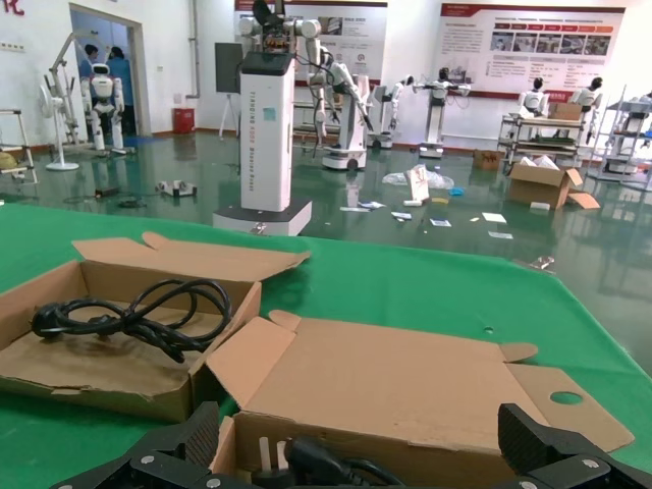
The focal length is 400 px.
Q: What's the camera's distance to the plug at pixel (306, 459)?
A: 26.1 cm
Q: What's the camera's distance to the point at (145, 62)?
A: 619.4 cm
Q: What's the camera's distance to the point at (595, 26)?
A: 556.9 cm
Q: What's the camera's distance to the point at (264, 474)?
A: 27.0 cm
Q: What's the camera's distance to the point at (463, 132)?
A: 630.0 cm
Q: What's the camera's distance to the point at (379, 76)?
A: 622.0 cm
